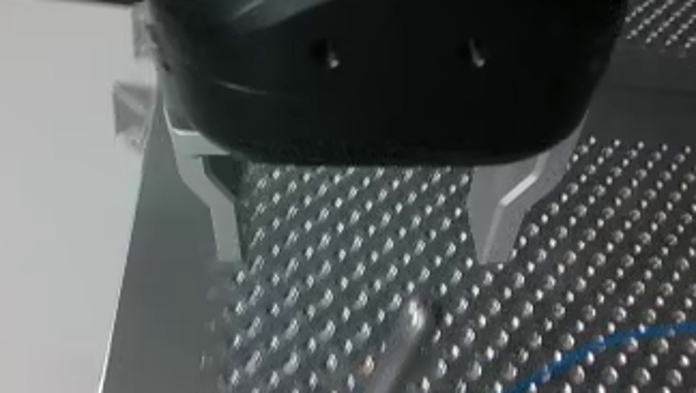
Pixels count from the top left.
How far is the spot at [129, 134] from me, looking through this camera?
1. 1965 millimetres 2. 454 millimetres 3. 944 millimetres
2
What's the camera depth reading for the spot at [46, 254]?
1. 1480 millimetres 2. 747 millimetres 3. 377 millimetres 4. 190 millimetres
3
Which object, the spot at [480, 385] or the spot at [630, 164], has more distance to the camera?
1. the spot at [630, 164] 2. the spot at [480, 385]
1
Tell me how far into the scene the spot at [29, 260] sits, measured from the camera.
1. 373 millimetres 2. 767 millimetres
1
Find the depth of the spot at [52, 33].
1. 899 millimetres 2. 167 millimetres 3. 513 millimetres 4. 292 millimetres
3
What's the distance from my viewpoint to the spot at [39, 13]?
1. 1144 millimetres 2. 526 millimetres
2
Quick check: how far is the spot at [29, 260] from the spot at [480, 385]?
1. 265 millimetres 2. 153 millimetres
1
